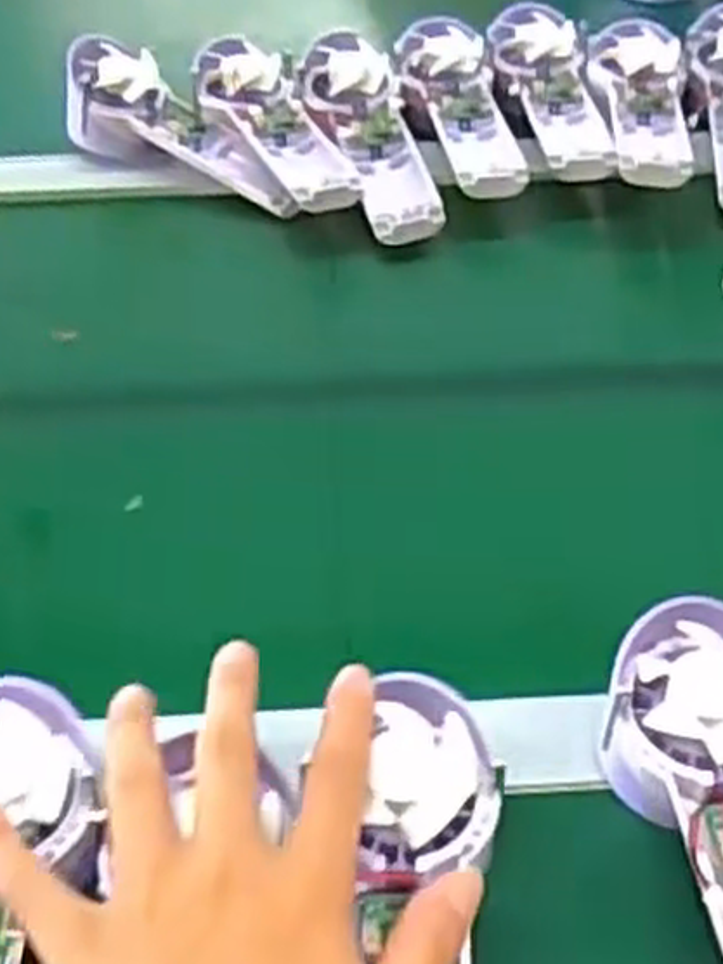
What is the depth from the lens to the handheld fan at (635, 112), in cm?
77.6
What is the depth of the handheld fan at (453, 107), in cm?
78.4
